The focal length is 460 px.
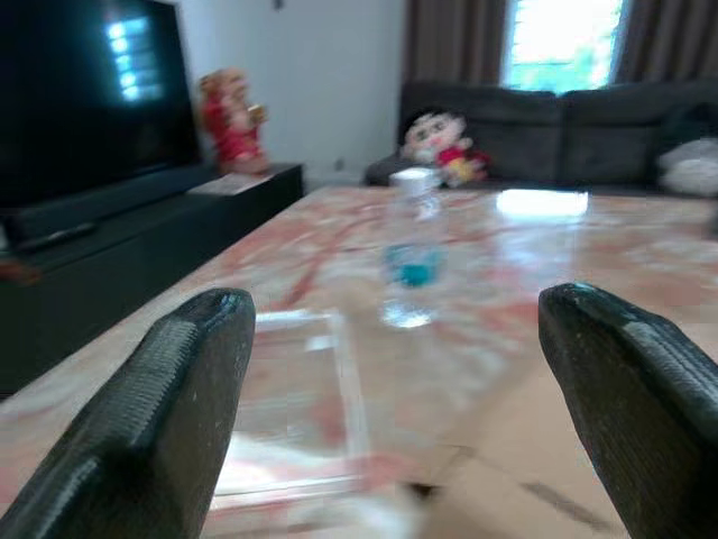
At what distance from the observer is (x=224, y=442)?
8.2cm

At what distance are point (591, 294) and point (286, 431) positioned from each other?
246mm

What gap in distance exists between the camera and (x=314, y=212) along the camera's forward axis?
2.550 feet

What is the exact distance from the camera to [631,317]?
75mm

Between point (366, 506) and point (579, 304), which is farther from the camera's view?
point (366, 506)

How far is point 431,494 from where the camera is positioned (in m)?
0.230

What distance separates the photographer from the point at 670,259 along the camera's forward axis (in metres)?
0.540

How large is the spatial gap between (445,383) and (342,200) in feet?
1.841

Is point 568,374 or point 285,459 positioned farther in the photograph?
point 285,459

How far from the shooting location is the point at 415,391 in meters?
0.326

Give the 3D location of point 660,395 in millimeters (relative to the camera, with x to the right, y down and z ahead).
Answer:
(41, 18, 63)

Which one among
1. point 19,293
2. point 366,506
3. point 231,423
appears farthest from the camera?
point 19,293

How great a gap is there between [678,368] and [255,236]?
632 millimetres

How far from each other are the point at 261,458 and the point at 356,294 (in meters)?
0.225

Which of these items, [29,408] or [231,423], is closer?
[231,423]

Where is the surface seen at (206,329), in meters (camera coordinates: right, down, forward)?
(-0.026, 0.010, 0.074)

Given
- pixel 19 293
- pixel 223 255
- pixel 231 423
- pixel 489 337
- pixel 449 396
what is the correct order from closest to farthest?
pixel 231 423 < pixel 449 396 < pixel 489 337 < pixel 223 255 < pixel 19 293

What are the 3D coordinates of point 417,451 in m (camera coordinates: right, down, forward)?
(0.032, 0.112, 0.273)

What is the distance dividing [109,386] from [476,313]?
0.393 metres

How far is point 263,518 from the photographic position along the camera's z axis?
0.767 feet

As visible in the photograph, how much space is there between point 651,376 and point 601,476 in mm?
25

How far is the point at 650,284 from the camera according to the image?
479 mm

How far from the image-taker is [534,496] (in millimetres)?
227
